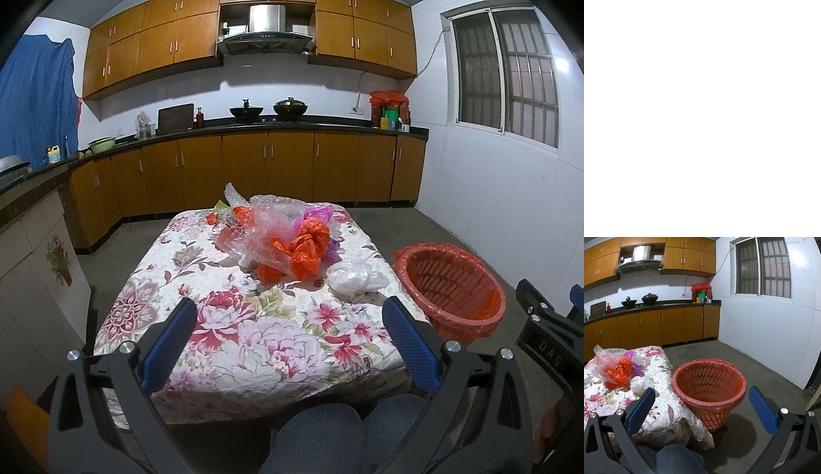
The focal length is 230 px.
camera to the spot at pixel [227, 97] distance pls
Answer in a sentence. That's 189.0cm.
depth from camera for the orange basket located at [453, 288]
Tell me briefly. 48.1cm from the camera.
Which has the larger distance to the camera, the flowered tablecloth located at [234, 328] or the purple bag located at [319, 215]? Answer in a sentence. The purple bag is the farther one.
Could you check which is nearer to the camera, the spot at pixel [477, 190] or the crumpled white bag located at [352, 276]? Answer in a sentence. The crumpled white bag located at [352, 276] sits closer.
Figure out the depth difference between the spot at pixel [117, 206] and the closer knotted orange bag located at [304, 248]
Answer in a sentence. The spot at pixel [117, 206] is farther by 129.1cm.
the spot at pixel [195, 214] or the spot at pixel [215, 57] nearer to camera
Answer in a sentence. The spot at pixel [195, 214] is in front.
